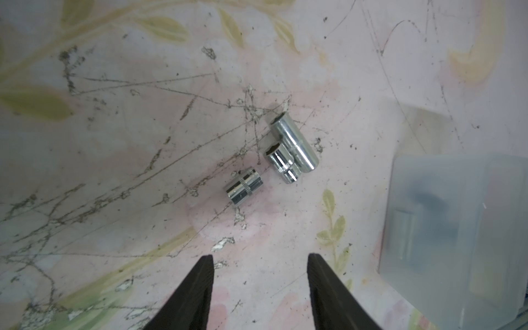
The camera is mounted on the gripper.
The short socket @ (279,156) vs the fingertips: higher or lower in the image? Higher
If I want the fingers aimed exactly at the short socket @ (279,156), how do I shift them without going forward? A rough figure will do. 1 cm to the right / 3 cm up
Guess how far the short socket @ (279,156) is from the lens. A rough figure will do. Approx. 13 cm
